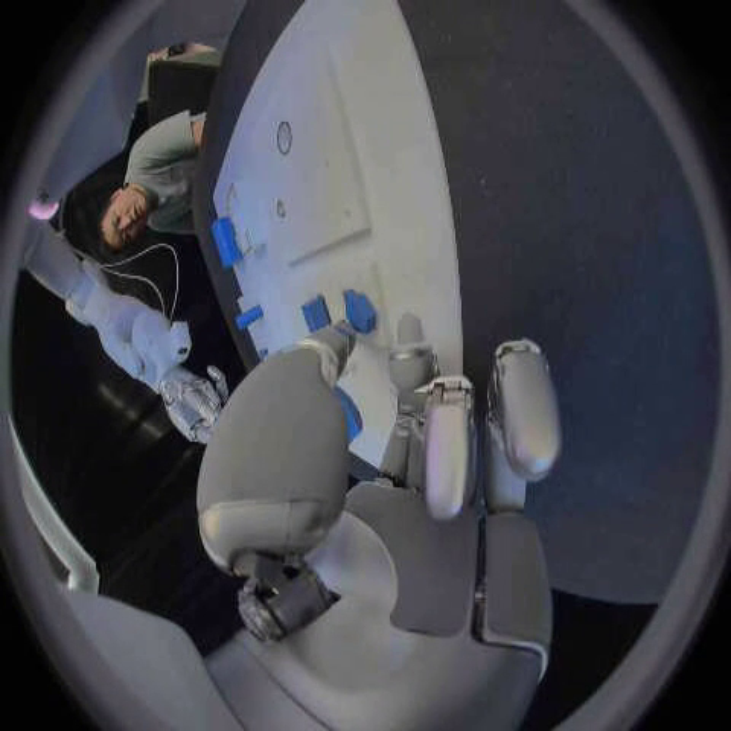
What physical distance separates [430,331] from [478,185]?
0.241ft

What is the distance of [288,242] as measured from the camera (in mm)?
166

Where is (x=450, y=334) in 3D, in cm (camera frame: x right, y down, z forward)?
(4.9, -1.5, 11.9)

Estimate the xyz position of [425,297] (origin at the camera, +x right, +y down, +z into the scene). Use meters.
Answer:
(0.033, -0.033, 0.118)

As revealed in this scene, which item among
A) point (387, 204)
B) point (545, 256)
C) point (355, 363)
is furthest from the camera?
point (355, 363)

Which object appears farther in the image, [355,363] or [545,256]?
[355,363]

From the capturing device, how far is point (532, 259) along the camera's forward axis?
76 mm

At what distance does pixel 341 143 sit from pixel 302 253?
0.082m

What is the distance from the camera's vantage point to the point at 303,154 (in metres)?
0.112

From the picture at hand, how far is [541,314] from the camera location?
0.272 ft

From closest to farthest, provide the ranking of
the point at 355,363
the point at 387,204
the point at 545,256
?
the point at 545,256, the point at 387,204, the point at 355,363

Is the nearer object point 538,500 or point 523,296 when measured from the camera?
point 523,296

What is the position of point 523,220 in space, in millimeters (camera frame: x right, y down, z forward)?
(72, -55, 71)

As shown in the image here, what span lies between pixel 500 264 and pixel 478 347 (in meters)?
0.041

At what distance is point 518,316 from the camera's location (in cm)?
9.1

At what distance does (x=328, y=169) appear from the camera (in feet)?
0.354

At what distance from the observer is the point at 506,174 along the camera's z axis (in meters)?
0.066

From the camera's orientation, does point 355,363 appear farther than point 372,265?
Yes

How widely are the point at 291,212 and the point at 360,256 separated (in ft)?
0.236

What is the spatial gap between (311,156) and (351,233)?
0.056 meters

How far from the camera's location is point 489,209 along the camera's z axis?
78 millimetres

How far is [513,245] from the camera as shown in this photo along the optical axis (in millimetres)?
79

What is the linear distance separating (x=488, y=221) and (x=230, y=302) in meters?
0.507
